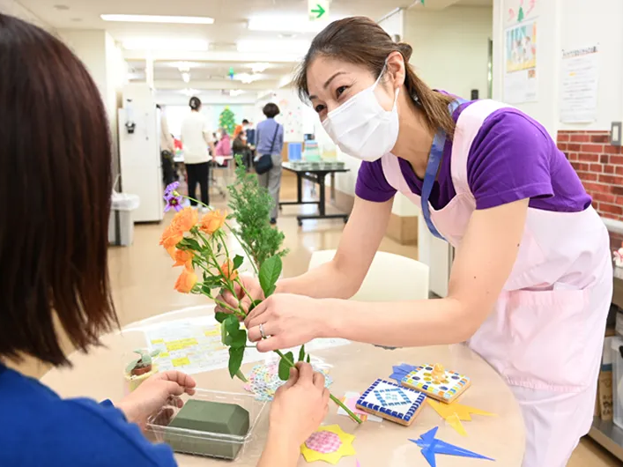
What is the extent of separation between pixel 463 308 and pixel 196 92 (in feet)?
71.3

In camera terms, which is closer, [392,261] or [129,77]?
[392,261]

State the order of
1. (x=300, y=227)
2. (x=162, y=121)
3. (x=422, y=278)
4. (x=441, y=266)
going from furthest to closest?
(x=162, y=121) → (x=300, y=227) → (x=441, y=266) → (x=422, y=278)

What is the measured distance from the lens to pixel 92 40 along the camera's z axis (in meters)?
7.74

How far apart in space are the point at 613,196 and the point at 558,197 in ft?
6.27

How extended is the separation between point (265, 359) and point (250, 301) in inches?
15.6

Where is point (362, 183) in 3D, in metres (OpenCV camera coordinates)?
(0.15, -0.14, 1.62)

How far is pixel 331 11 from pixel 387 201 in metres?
5.60

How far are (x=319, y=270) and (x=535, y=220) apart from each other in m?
0.62

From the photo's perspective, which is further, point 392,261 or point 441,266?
point 441,266

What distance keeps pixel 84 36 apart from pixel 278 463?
801 centimetres

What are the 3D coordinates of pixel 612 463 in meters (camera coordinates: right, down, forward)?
(1.27, 0.97, 2.41)

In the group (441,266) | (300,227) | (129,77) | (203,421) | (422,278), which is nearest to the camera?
(203,421)

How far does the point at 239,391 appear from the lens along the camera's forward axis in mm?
1366

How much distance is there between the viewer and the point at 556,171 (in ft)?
4.14

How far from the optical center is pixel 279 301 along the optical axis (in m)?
1.06

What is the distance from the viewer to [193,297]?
4646mm

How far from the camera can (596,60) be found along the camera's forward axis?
9.42 ft

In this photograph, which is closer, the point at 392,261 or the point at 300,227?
the point at 392,261

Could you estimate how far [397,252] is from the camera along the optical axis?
20.1 ft

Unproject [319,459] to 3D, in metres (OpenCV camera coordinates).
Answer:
(0.01, 0.42, 1.06)

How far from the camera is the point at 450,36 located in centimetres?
614

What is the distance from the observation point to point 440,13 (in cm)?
613
